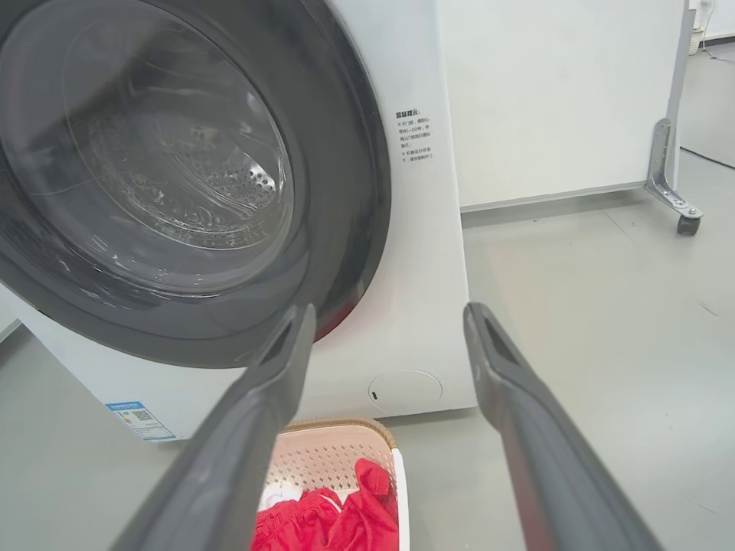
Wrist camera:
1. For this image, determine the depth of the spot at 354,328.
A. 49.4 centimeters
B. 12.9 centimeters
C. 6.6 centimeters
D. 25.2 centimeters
A.
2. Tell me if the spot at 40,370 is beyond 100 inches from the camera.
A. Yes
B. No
B.
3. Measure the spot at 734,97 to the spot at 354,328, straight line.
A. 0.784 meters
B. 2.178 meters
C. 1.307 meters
B.
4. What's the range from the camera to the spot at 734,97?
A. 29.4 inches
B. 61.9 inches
B.
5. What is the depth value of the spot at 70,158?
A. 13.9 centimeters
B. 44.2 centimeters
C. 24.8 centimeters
B.
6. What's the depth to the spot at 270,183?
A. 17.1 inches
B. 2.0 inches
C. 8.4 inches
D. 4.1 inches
A.
